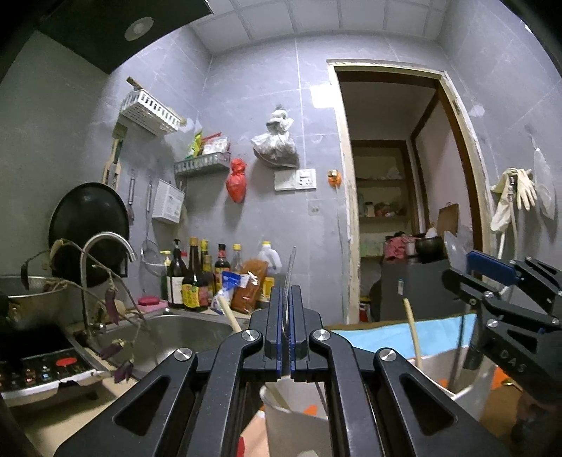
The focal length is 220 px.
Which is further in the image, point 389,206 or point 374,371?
point 389,206

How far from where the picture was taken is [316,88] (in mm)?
887

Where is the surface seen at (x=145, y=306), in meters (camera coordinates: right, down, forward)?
(-0.491, 0.250, 0.636)

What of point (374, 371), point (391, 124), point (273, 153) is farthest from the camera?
point (391, 124)

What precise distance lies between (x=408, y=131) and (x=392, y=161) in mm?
397

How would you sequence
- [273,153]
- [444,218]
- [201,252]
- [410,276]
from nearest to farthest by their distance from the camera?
1. [273,153]
2. [201,252]
3. [410,276]
4. [444,218]

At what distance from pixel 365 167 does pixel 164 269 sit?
6.912 ft

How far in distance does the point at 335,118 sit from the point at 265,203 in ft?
1.670

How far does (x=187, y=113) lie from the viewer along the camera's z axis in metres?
0.935

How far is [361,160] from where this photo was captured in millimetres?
2128

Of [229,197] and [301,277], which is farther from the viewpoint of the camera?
[229,197]

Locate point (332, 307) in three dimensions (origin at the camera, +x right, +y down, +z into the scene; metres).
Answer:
(0.199, 0.276, 0.811)

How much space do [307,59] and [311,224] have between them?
0.959m

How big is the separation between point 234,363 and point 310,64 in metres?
1.314

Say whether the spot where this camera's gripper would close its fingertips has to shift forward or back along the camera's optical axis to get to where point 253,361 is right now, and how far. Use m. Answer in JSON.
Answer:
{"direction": "back", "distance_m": 0.060}

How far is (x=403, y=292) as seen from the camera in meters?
1.112

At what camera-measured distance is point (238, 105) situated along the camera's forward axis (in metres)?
0.968

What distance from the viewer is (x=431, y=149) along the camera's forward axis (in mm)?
1419

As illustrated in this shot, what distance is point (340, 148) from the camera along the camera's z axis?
0.847 m

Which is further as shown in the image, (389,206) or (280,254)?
(389,206)

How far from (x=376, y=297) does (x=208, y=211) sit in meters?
1.462

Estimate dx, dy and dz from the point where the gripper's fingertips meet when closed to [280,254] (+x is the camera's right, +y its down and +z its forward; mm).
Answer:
(-6, 35, 735)

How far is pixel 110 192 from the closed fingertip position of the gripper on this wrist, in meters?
0.667

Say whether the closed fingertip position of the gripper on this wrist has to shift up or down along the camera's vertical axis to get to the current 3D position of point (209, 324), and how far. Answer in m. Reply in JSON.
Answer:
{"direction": "down", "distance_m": 0.238}

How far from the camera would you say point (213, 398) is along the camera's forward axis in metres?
0.046

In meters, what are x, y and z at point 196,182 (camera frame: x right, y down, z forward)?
(-0.424, -0.269, 0.980)

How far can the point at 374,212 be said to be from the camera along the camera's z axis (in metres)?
2.039
